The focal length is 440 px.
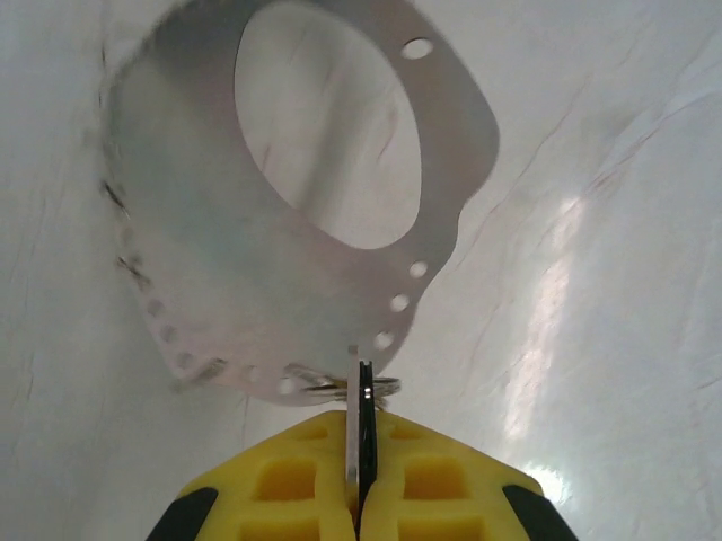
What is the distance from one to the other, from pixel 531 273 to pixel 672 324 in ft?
0.207

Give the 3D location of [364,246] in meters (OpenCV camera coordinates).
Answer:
(0.004, -0.010, 0.177)

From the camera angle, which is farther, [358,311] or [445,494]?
[358,311]

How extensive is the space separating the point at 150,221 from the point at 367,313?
92 mm

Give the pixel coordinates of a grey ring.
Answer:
(226, 282)

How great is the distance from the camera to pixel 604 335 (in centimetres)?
17.9

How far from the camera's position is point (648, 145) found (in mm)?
189

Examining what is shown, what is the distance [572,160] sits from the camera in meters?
0.186

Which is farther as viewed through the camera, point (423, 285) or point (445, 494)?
point (423, 285)

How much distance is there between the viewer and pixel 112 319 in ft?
0.550

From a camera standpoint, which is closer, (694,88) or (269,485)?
(269,485)

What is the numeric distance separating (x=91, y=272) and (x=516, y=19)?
8.07 inches

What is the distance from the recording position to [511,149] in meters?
0.185

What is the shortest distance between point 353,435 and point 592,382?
147mm

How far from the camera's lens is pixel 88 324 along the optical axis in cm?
16.7

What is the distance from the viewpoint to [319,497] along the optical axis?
0.062 m

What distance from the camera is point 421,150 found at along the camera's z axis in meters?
0.182

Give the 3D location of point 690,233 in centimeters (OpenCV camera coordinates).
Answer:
(14.3, -1.6, 18.6)
